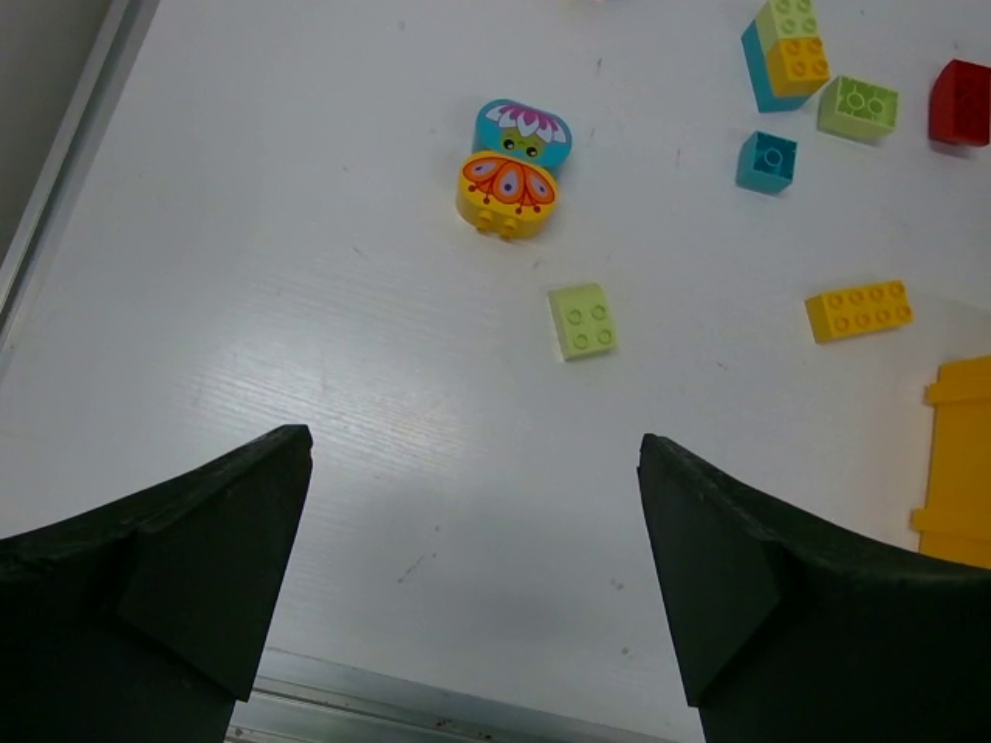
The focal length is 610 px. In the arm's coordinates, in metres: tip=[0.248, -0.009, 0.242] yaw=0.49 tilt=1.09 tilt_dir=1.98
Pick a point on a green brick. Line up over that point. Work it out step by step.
Green brick: at (579, 308)
Spot straight below the gripper: (430, 476)
Offset right in the image ≈ 0.089 m
Offset up in the image ≈ 0.105 m
Image right, in the arm's axes = (cos(yaw), sin(yaw)) = (cos(0.49), sin(0.49)) = (0.882, 0.471)
Image up, in the arm's axes = (-sin(yaw), cos(yaw)) = (-0.471, 0.882)
Move = offset right · image right + offset up · image up = 0.089 · (0.882, 0.471) + 0.105 · (-0.471, 0.882) = (0.029, 0.135) m
New position = tip + move = (0.248, -0.009) + (0.029, 0.135) = (0.277, 0.126) m
Length of the move = √(0.029² + 0.135²) = 0.138 m
Lined up before moving (within 0.02 m)? 0.138 ≥ 0.02, so no
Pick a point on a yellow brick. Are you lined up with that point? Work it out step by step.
Yellow brick: at (858, 310)
Spot straight below the gripper: (430, 476)
Offset right in the image ≈ 0.284 m
Offset up in the image ≈ 0.114 m
Image right, in the arm's axes = (cos(yaw), sin(yaw)) = (cos(0.49), sin(0.49)) = (0.882, 0.471)
Image up, in the arm's axes = (-sin(yaw), cos(yaw)) = (-0.471, 0.882)
Move = offset right · image right + offset up · image up = 0.284 · (0.882, 0.471) + 0.114 · (-0.471, 0.882) = (0.197, 0.234) m
New position = tip + move = (0.248, -0.009) + (0.197, 0.234) = (0.445, 0.225) m
Length of the move = √(0.197² + 0.234²) = 0.306 m
Lined up (within 0.02 m)? 0.306 ≥ 0.02, so no
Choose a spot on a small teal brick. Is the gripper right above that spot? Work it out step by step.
Small teal brick: at (765, 169)
Spot straight below the gripper: (430, 476)
Offset right in the image ≈ 0.223 m
Offset up in the image ≈ 0.213 m
Image right, in the arm's axes = (cos(yaw), sin(yaw)) = (cos(0.49), sin(0.49)) = (0.882, 0.471)
Image up, in the arm's axes = (-sin(yaw), cos(yaw)) = (-0.471, 0.882)
Move = offset right · image right + offset up · image up = 0.223 · (0.882, 0.471) + 0.213 · (-0.471, 0.882) = (0.096, 0.293) m
New position = tip + move = (0.248, -0.009) + (0.096, 0.293) = (0.344, 0.284) m
Length of the move = √(0.096² + 0.293²) = 0.308 m
Lined up (within 0.02 m)? 0.308 ≥ 0.02, so no
